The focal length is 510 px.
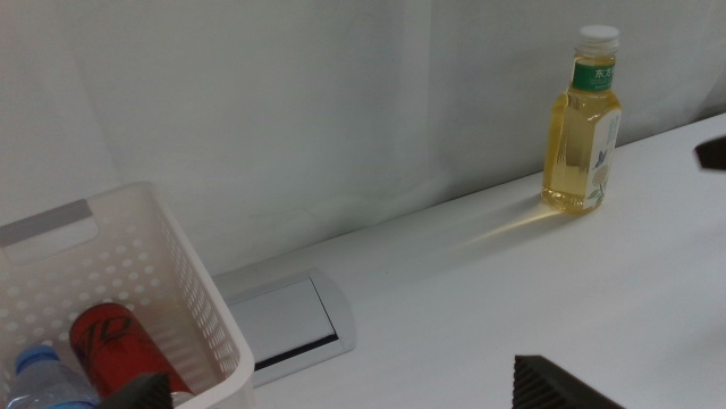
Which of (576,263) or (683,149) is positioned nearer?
(576,263)

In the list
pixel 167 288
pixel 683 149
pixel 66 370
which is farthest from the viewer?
pixel 683 149

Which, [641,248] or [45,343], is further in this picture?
[641,248]

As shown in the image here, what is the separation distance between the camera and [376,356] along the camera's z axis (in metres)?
0.464

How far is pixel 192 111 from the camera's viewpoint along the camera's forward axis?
45.1cm

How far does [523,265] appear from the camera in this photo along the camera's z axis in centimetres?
53.1

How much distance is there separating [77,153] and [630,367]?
0.487 m

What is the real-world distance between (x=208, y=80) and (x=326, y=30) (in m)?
0.112

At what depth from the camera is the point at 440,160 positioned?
0.595 meters

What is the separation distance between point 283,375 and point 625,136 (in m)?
0.559

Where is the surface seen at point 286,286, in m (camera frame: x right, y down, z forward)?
(-0.080, 0.085, 0.541)

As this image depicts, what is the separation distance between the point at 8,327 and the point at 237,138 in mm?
252

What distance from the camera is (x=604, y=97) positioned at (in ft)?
1.611

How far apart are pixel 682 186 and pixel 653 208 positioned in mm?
50

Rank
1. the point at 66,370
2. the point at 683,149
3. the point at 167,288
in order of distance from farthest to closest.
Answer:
the point at 683,149, the point at 167,288, the point at 66,370

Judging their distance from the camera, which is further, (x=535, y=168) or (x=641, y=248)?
(x=535, y=168)

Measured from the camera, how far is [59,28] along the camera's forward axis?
1.234 feet

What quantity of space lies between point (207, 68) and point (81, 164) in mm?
133

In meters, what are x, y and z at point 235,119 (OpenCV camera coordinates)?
(-0.116, -0.079, 0.471)

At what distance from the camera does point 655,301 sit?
46.7cm

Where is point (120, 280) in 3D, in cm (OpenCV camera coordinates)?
(-22.0, 6.7, 47.0)

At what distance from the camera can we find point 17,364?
424mm

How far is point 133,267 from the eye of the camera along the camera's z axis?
0.471m
